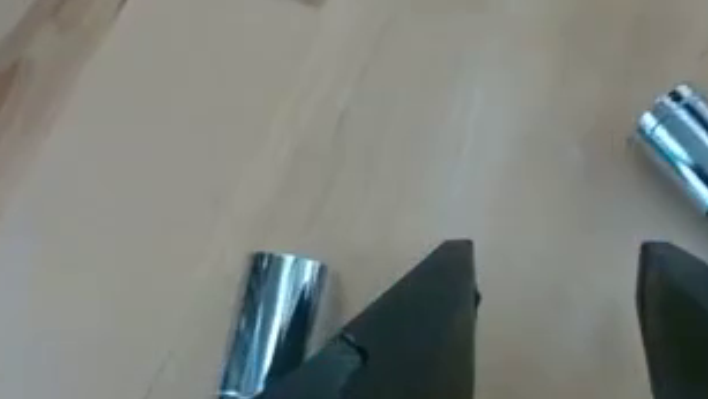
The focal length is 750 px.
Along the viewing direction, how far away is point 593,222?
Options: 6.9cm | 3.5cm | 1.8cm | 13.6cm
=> 13.6cm
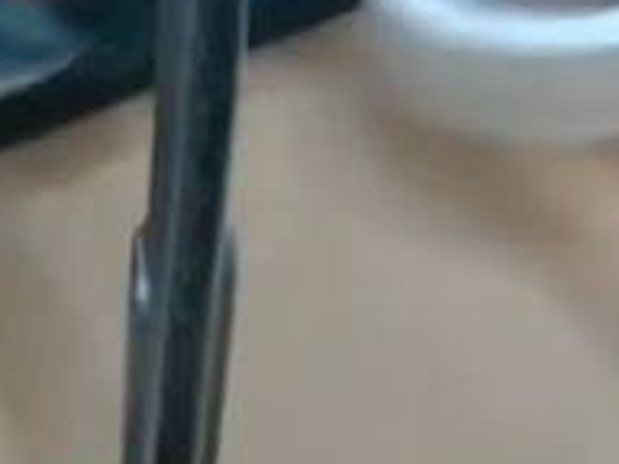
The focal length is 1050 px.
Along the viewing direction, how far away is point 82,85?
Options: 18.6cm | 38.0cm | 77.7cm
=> 38.0cm
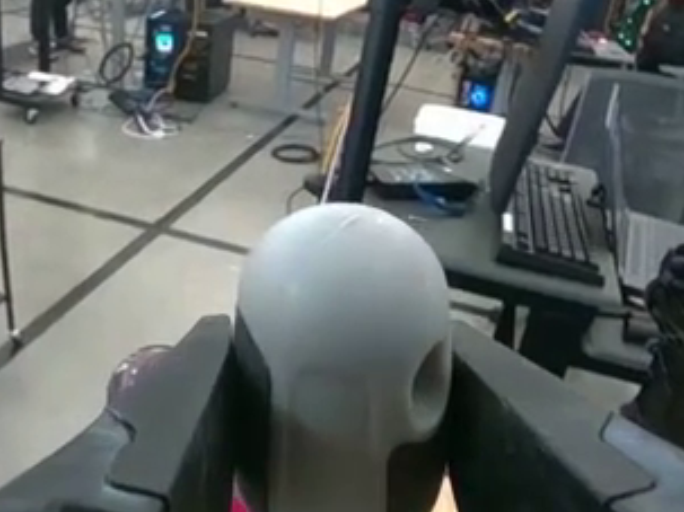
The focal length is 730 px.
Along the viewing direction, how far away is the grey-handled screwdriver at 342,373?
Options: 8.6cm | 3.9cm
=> 8.6cm
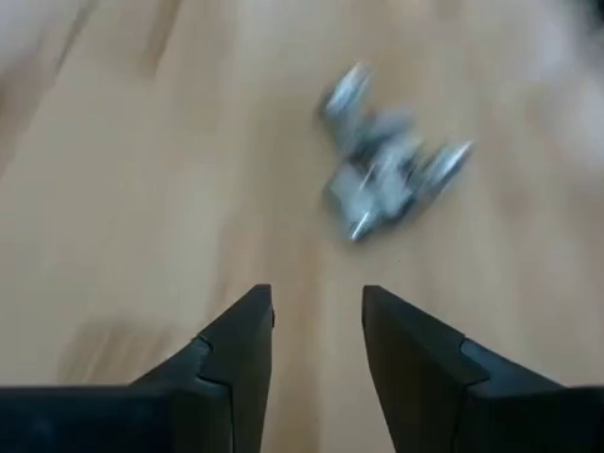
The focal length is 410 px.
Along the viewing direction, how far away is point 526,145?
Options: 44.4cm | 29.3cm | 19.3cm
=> 29.3cm
